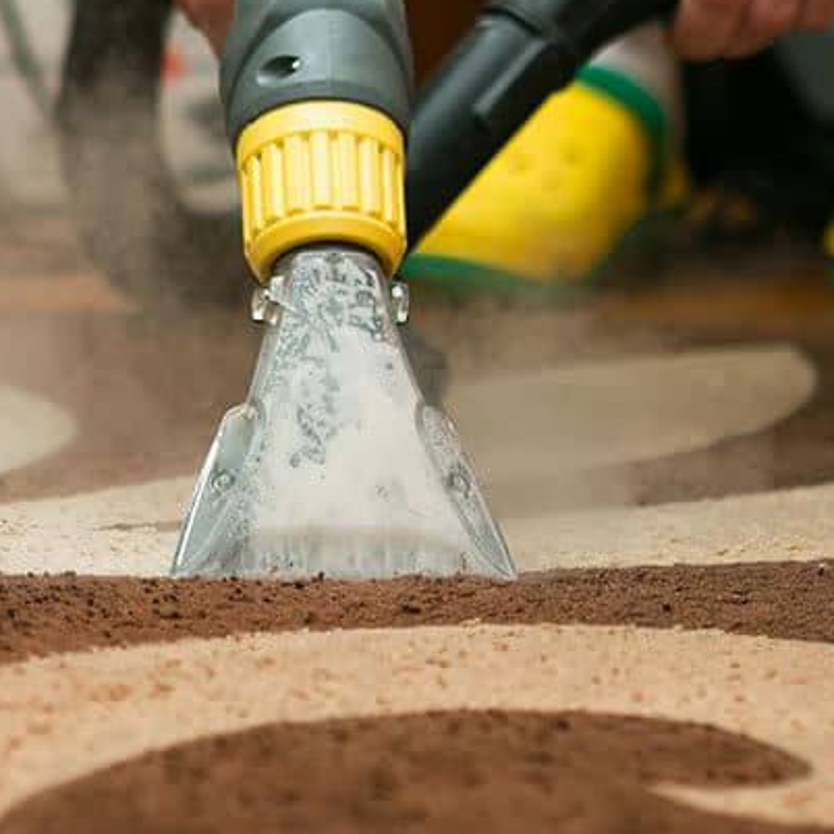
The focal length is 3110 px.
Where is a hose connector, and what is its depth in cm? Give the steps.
Pixel: (322, 181)
Opposite edges: (239, 187), (403, 177)
Size in pixels = √((403 - 239)² + (187 - 177)²) = 164 px
True size ≈ 6.5 cm
Distance = focal length · true size / size in pixels = 3110 · 6.5 / 164 = 123.3 cm
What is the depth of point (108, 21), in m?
1.561
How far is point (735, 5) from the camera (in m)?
1.486
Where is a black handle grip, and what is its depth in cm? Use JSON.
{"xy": [548, 28], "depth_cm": 145.3}
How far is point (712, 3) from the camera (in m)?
1.483
